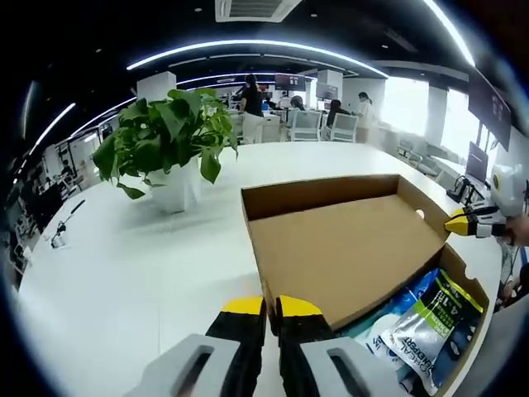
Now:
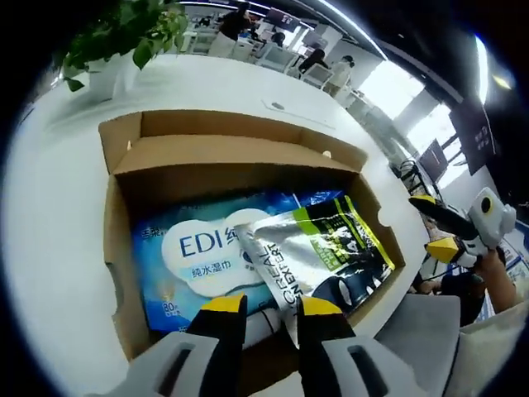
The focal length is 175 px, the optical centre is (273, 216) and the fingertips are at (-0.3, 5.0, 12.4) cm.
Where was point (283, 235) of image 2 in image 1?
[411, 327]
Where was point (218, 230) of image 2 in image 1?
[368, 342]
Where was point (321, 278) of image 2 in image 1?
[440, 346]
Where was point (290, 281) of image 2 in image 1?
[422, 357]
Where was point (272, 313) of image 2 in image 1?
[407, 381]
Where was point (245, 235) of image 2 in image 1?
[387, 338]
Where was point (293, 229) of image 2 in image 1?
[416, 319]
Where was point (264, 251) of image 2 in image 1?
[402, 344]
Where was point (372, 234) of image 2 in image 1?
[464, 292]
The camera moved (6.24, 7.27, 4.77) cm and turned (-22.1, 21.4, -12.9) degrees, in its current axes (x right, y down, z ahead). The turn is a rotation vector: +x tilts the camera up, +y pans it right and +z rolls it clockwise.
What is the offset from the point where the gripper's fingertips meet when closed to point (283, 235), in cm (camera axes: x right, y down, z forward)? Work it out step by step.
Match in image 1: (411, 327)
Lens distortion: too large to triangulate
Estimated depth ≈ 16.2 cm
Right of the camera = (x − centre x) × depth ÷ focal length = (283 − 273) × 16.2 ÷ 175 = 0.9 cm
Down from the camera = (y − centre y) × depth ÷ focal length = (235 − 216) × 16.2 ÷ 175 = 1.8 cm
From the fingertips = (right, down, depth) − fingertips = (0.9, 1.8, 16.2) − (-0.3, 5.0, 12.4) = (1.2, -3.2, 3.8) cm
Between the fingers? no
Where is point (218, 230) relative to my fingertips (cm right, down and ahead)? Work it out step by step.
Match in image 1: (368, 342)
Lens distortion: too large to triangulate
Estimated depth ≈ 14.9 cm
Right of the camera ≈ -4.8 cm
Down from the camera ≈ 1.3 cm
From the fingertips = (right, down, depth) − fingertips = (-4.8, 1.3, 14.9) − (-0.3, 5.0, 12.4) = (-4.5, -3.7, 2.5) cm
Between the fingers? no
